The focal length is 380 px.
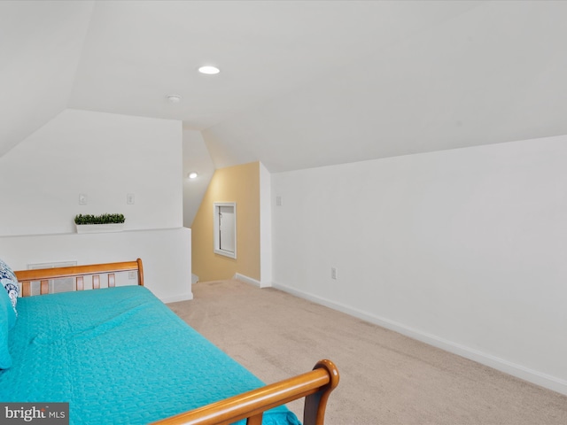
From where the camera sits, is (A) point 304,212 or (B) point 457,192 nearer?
(B) point 457,192

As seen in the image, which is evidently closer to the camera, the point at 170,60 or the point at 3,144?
the point at 170,60

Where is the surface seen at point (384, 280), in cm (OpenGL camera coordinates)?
(92, -62, -348)

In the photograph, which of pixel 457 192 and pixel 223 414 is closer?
pixel 223 414

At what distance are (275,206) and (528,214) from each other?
3.06 meters

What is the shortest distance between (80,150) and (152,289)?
1659 mm

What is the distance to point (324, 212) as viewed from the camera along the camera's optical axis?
4.17m

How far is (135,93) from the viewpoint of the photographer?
339 cm

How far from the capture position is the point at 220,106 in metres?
3.92

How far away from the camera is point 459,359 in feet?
9.05

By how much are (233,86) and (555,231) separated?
101 inches

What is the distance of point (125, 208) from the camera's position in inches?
168

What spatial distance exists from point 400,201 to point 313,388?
8.33ft

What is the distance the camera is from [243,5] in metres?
1.90

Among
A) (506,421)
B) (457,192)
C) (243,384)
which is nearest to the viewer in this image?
(243,384)

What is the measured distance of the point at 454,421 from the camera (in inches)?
79.1

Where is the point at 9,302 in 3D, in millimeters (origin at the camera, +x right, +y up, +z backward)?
(-1238, -406, -1726)

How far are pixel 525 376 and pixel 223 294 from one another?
10.5 ft

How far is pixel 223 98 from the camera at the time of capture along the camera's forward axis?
362cm

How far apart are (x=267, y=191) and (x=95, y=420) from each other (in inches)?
164

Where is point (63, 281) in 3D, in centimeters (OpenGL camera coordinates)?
(-201, -63, -348)

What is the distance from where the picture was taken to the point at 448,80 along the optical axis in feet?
7.87

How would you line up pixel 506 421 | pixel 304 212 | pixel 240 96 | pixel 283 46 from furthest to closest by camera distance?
pixel 304 212 → pixel 240 96 → pixel 283 46 → pixel 506 421
